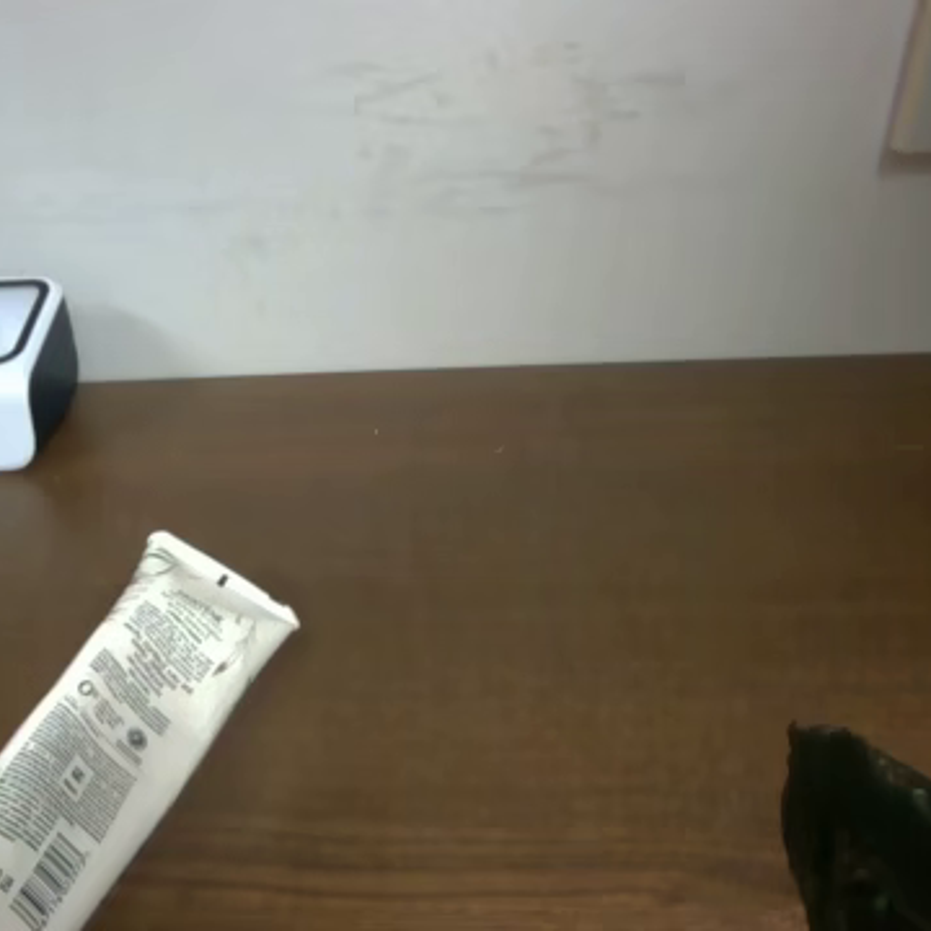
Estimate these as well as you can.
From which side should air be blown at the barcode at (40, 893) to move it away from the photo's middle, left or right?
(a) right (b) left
(a)
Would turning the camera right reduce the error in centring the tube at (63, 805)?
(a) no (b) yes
(a)
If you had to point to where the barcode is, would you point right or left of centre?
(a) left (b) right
(a)
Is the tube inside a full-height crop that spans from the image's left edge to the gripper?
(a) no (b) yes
(b)
